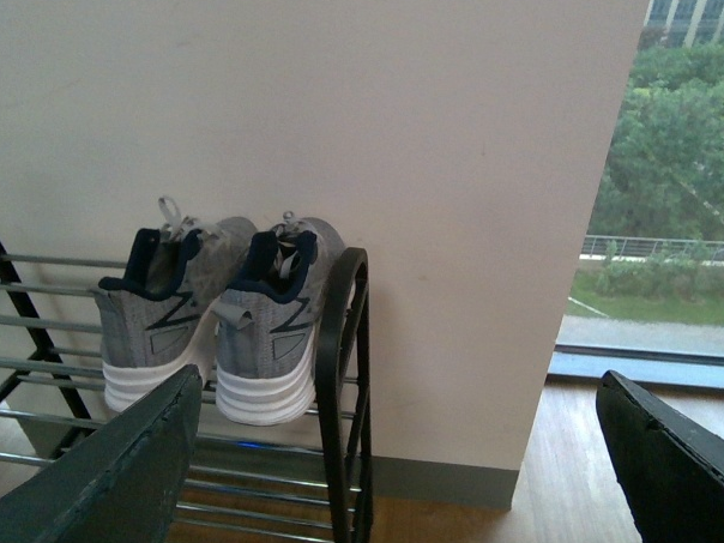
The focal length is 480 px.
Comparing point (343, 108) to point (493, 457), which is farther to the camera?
point (493, 457)

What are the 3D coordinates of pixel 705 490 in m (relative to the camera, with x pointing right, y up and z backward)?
(0.052, -0.033, -0.071)

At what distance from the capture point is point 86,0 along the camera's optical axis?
1.499ft

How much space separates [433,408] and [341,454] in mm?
329

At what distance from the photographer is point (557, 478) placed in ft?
3.055

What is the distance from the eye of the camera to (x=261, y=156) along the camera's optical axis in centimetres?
51.2

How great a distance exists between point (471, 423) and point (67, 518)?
0.675 m

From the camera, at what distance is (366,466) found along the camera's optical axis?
2.226 feet

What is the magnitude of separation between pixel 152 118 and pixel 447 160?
0.317 m

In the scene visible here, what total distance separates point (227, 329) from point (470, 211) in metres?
0.284

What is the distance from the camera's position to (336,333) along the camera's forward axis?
0.353 m

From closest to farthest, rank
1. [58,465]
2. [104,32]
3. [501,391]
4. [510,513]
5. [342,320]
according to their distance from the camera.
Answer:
[58,465] < [342,320] < [104,32] < [501,391] < [510,513]

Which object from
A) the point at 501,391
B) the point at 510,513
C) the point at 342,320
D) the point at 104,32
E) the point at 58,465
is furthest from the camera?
the point at 510,513

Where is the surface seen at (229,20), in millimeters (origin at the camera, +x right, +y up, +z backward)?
(-125, 236, -449)

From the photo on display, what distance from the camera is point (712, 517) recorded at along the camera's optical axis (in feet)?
0.230

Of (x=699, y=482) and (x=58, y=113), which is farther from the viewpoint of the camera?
(x=58, y=113)

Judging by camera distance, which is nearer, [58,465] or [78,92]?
[58,465]

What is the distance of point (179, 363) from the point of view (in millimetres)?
392

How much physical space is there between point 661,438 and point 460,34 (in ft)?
1.397

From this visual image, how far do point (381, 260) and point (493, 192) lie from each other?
14.5 centimetres

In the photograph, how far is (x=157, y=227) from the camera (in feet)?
1.895

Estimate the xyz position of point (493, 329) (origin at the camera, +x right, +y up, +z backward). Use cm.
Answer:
(16.2, -7.1, -58.7)

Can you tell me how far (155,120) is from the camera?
0.511m
